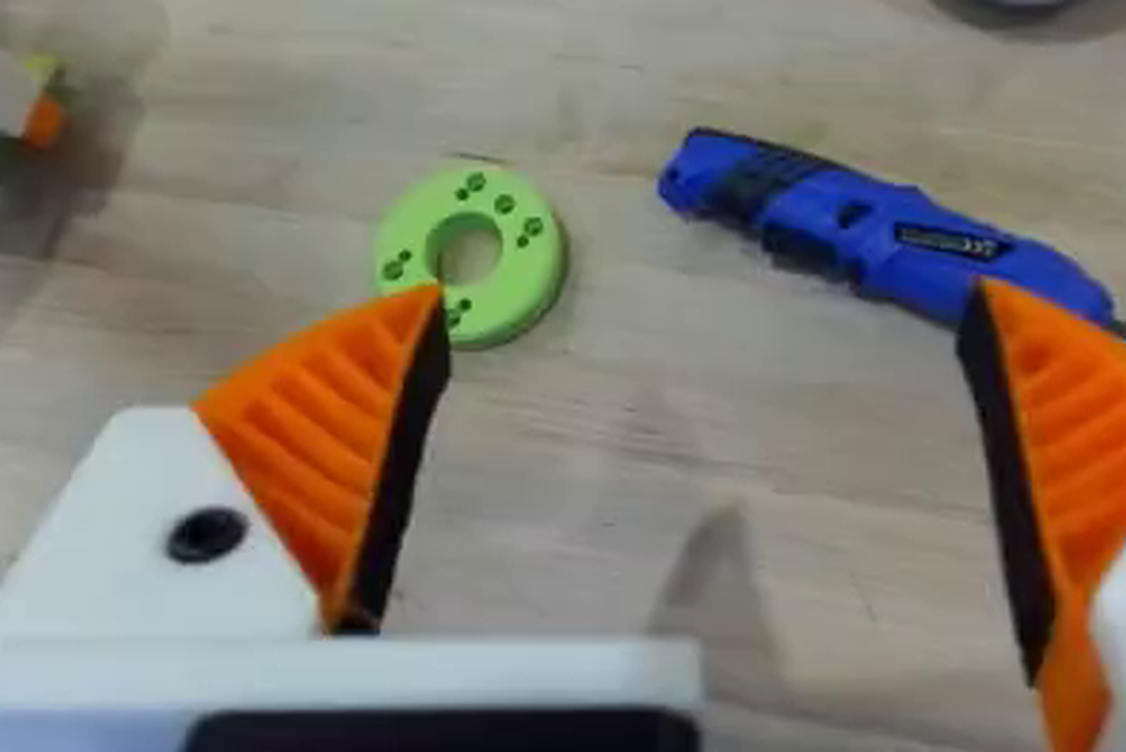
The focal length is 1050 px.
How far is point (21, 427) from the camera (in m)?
0.502
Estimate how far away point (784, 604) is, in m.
0.439
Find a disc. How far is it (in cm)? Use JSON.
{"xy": [470, 255], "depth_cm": 51.2}
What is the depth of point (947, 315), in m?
0.458
